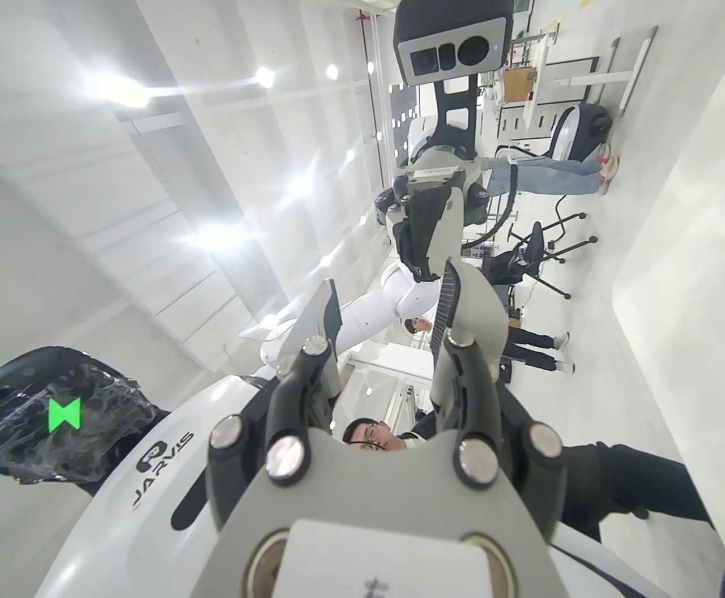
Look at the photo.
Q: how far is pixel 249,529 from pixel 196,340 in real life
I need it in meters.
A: 4.57 metres
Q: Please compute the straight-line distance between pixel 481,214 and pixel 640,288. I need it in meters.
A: 0.33 metres
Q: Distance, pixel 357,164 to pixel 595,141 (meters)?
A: 4.27 metres
